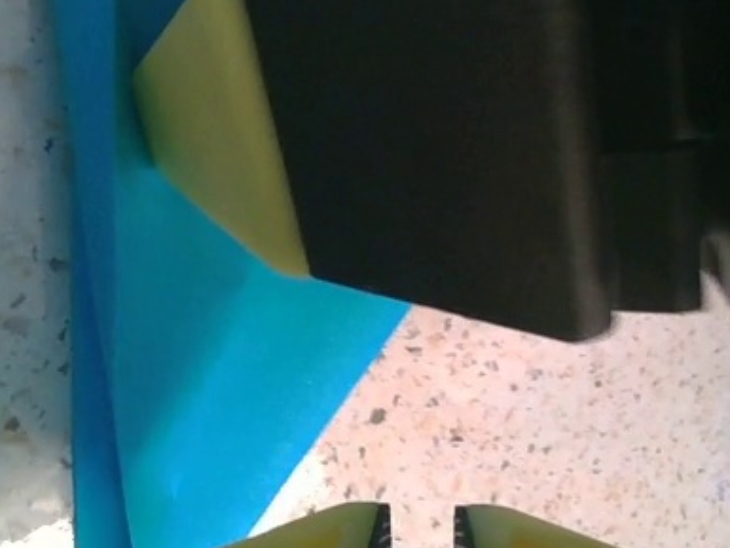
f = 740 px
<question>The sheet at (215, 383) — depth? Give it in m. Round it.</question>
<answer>0.13 meters</answer>
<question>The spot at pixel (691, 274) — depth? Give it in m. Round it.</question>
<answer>0.08 meters</answer>
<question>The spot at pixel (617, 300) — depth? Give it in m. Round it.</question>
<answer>0.08 meters</answer>
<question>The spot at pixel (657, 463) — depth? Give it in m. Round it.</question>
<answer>0.22 meters</answer>
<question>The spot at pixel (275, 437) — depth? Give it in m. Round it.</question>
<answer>0.14 meters</answer>
